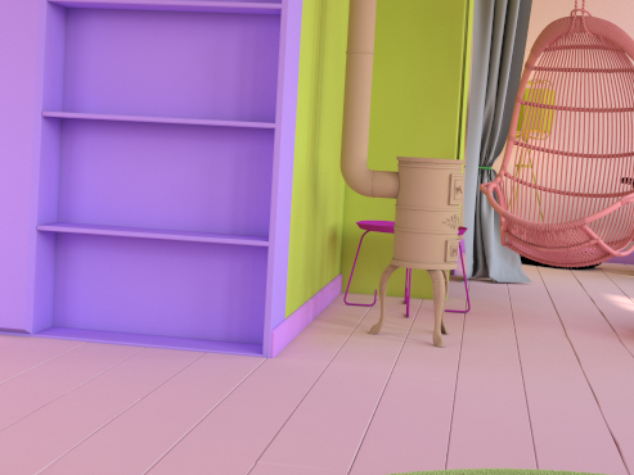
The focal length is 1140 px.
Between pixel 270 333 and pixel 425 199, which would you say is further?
pixel 425 199

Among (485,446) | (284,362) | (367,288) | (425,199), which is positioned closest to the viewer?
(485,446)

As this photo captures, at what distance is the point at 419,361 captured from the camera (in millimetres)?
4700

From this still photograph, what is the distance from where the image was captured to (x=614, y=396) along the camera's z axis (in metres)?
4.25

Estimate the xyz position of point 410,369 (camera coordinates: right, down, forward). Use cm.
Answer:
(37, 52, 452)

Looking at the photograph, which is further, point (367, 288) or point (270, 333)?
point (367, 288)

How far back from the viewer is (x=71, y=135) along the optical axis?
4.85 m

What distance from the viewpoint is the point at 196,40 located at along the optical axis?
4742 mm

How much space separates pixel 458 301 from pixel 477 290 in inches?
22.3

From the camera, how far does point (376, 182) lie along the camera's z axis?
5190 mm

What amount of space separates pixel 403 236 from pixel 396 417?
157 cm

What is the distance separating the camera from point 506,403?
400cm

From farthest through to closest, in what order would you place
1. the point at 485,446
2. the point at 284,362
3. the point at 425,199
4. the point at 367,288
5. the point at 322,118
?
1. the point at 367,288
2. the point at 322,118
3. the point at 425,199
4. the point at 284,362
5. the point at 485,446

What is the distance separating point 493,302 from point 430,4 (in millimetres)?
1760

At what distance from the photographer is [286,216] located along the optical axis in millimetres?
4716

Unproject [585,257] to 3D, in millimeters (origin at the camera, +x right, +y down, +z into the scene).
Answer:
(1367, 99, 5869)

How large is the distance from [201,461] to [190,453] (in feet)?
0.25

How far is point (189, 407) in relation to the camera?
12.0 ft

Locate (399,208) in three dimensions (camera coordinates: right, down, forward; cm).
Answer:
(37, -13, 517)

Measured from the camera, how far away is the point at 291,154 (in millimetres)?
4736

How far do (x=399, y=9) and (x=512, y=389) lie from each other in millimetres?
2974

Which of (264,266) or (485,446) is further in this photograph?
(264,266)

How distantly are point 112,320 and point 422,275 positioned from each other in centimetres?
231
